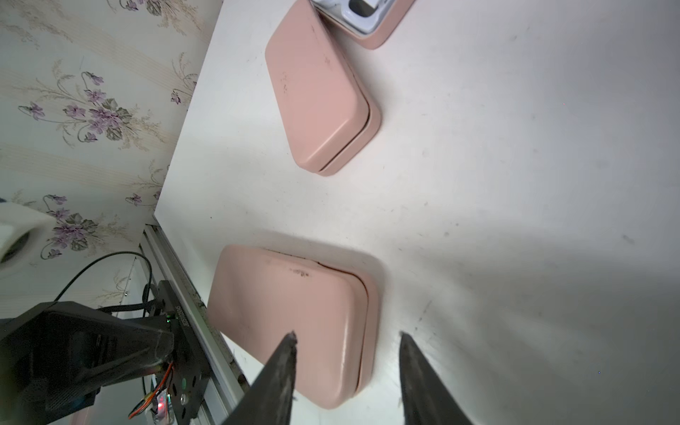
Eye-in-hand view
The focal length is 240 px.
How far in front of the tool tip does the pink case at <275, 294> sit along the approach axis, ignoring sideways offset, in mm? approx. 66 mm
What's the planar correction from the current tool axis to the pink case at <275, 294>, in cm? 4.8 cm to the left, then 3.9 cm down
